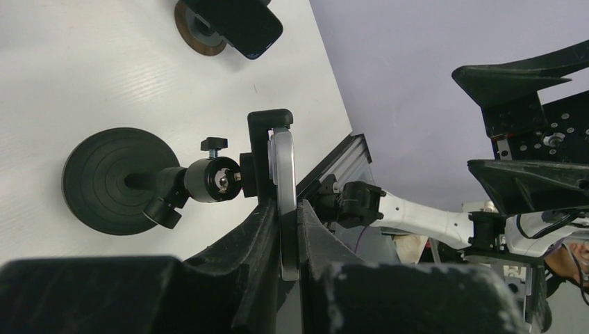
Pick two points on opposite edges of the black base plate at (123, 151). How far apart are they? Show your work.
Real size ~ 11.0 cm
Edge pixels: (96, 230), (136, 129)
Size in pixels = sqrt((136 - 96)**2 + (230 - 129)**2) = 109 px
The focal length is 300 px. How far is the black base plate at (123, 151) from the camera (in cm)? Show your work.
Depth = focal length * real size / size in pixels = 300 * 11.0 / 109 = 30.3 cm
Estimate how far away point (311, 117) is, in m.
0.70
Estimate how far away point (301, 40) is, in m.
0.70
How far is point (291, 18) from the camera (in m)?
0.67
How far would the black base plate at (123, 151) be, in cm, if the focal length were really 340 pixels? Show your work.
Depth = focal length * real size / size in pixels = 340 * 11.0 / 109 = 34.3 cm
